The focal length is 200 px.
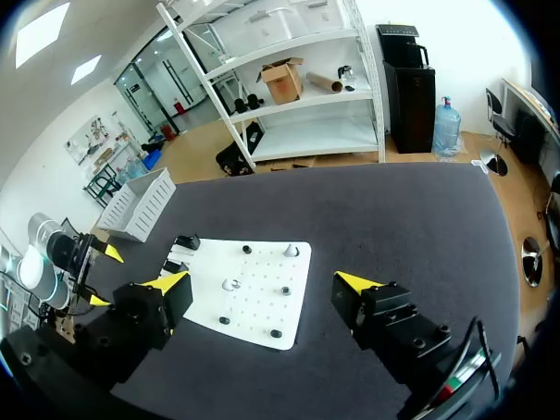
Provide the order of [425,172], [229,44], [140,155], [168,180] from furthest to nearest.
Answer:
[140,155] > [229,44] > [168,180] > [425,172]

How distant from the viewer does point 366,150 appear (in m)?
1.333

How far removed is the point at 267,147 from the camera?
5.693 ft

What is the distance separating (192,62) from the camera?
99.1 centimetres

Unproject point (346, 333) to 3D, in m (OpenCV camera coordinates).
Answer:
(0.083, 0.150, 0.194)

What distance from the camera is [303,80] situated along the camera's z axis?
1.411m

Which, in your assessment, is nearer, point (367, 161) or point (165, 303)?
point (165, 303)

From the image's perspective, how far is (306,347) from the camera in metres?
0.198

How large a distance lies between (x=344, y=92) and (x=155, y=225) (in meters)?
1.251

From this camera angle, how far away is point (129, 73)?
249.1 centimetres

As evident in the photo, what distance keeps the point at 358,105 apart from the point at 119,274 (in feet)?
6.641

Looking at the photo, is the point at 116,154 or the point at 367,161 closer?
the point at 367,161

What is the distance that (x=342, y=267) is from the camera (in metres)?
0.254

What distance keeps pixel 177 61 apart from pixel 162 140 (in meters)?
1.924

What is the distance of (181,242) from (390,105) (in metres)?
1.780

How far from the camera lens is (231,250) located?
0.329 m

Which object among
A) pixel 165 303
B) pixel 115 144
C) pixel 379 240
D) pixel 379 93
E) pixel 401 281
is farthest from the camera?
pixel 115 144

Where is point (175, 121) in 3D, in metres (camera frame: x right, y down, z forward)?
(-2.413, -2.073, 3.763)

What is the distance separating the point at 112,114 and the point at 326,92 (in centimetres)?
432.4

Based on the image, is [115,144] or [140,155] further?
[140,155]

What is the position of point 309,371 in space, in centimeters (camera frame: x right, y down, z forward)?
(4.0, 19.6, 17.5)

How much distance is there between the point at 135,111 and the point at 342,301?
499.4 cm

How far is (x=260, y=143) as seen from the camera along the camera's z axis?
1821 mm
